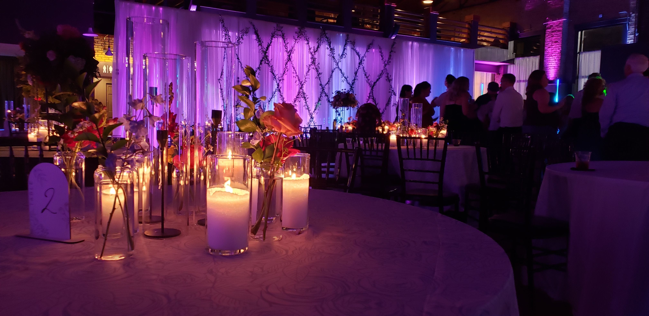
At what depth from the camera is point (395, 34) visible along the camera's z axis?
35.8 feet

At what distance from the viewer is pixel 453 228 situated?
1031 millimetres

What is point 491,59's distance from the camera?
1378 cm

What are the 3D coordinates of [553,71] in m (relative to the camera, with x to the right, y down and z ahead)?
(6.29, -2.37, 11.84)

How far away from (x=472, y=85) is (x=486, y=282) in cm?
1296

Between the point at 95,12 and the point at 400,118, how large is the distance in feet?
25.2

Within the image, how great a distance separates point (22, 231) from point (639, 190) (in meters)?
2.33

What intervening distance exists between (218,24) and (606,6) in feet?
31.2

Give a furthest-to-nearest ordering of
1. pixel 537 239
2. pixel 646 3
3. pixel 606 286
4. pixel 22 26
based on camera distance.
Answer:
pixel 646 3
pixel 22 26
pixel 537 239
pixel 606 286

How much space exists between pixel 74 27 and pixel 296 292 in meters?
1.03

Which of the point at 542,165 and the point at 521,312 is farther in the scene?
the point at 542,165

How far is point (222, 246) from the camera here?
81cm

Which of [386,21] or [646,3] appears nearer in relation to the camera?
[646,3]

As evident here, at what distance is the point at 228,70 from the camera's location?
2.92 feet

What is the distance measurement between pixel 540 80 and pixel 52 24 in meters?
6.98

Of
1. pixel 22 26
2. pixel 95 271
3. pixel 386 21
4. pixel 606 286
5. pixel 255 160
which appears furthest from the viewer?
pixel 386 21

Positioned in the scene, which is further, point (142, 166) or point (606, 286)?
point (606, 286)

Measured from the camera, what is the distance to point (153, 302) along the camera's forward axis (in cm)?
59

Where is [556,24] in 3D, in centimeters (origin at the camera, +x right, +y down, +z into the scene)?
(639, -366, 1189)

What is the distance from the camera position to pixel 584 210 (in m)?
2.23

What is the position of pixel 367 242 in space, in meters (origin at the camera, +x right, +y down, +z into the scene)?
(0.09, 0.18, 0.92)

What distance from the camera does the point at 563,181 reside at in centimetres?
245

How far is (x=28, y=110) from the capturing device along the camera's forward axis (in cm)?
446
